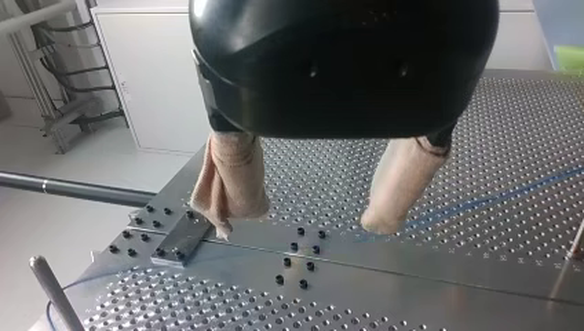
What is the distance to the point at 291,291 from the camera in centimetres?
49.4

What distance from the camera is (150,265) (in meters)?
0.55

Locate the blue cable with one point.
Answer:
(481, 200)

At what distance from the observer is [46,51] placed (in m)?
2.12

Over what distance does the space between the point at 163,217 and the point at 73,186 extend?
25.1 centimetres

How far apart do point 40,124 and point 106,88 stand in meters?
0.50

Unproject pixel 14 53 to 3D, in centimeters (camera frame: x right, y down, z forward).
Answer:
(-138.6, -61.5, 205.2)

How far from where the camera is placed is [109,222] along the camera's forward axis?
1739mm

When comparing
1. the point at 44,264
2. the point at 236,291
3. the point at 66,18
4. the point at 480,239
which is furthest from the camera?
the point at 66,18

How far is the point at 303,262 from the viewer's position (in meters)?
0.53

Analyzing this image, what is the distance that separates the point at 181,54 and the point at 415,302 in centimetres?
155.5

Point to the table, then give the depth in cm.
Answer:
[427, 290], 48.3 cm

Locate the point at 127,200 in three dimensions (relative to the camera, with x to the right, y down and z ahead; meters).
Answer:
(-0.297, 0.039, 0.736)

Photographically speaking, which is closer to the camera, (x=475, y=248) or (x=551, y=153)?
(x=475, y=248)

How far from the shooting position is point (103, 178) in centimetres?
195.9

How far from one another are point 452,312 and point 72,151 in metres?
2.21

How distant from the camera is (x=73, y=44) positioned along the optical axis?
7.035 feet

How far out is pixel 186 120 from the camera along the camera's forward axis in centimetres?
194.4

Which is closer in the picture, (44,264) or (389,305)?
(44,264)

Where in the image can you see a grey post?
[51,293]
